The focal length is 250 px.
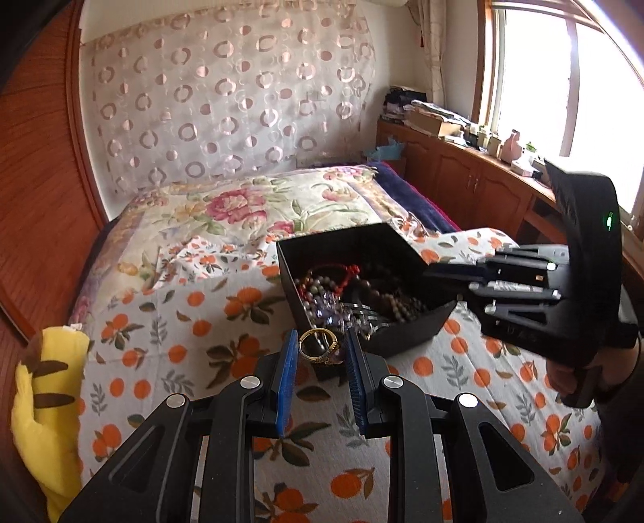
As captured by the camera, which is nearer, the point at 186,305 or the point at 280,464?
the point at 280,464

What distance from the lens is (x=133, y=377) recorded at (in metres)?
0.173

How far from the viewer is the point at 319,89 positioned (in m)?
1.551

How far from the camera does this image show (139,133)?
1.251 metres

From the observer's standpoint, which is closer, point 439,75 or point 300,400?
point 300,400

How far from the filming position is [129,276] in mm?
576

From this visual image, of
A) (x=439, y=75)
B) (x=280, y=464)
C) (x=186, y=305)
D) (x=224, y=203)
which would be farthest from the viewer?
(x=439, y=75)

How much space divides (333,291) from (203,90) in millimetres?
1886

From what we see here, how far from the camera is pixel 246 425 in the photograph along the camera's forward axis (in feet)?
0.212

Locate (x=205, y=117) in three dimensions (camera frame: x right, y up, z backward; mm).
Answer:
(-860, 1153, -1413)

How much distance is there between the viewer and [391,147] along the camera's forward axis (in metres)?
1.641

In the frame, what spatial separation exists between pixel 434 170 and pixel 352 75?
3.381 feet

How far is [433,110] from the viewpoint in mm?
1321

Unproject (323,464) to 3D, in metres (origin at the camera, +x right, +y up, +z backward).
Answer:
(0.001, -0.139, -0.142)

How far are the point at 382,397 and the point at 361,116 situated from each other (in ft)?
7.347

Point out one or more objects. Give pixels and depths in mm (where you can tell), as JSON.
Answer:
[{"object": "red cord bracelet", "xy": [349, 270]}, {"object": "gold ring", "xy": [317, 345]}, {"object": "yellow plush", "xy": [44, 402]}, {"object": "black box", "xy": [322, 245], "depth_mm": 256}]

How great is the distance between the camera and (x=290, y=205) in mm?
984

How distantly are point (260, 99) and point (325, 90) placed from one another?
0.519m
